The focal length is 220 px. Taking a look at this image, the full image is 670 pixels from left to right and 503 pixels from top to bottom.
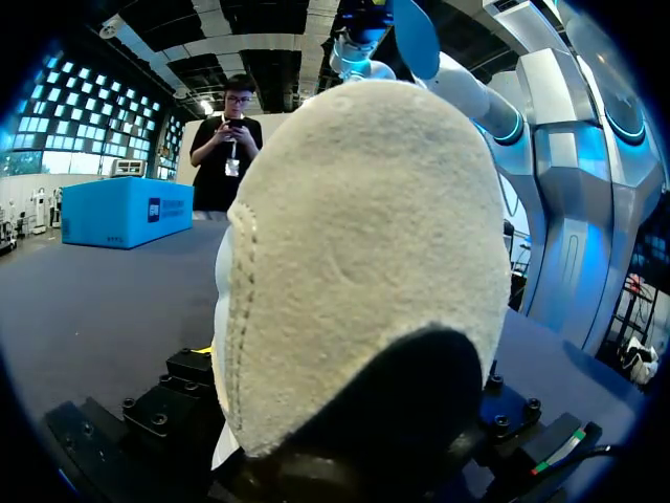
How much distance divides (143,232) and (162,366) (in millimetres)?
406

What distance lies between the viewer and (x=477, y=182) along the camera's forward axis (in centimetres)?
5.4

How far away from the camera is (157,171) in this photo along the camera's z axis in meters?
3.965

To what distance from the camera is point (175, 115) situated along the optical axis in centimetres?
382.8

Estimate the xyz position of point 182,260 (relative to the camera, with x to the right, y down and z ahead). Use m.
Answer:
(-0.242, 0.006, 0.297)

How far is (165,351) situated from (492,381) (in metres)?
0.183

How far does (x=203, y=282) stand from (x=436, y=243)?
25.8 centimetres

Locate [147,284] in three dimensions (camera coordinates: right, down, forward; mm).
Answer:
(-216, 32, 188)

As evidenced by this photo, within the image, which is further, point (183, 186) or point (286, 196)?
point (183, 186)

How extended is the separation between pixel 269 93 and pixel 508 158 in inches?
212.86

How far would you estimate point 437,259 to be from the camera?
0.051 meters

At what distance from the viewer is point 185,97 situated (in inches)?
141.91

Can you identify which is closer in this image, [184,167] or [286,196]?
[286,196]

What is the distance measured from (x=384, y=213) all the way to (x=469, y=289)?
0.102 ft

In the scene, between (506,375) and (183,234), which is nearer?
(506,375)

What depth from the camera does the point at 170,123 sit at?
3.841m

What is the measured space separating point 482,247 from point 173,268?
33.7 centimetres

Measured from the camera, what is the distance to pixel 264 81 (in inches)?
148.75

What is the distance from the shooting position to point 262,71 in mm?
3584

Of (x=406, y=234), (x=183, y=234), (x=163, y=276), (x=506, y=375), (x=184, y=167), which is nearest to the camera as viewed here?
(x=406, y=234)

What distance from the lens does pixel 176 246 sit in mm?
367

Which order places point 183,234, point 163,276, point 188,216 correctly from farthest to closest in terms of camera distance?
point 188,216 > point 183,234 > point 163,276

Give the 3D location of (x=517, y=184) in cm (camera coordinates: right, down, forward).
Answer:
(50.2, -19.5, 42.2)
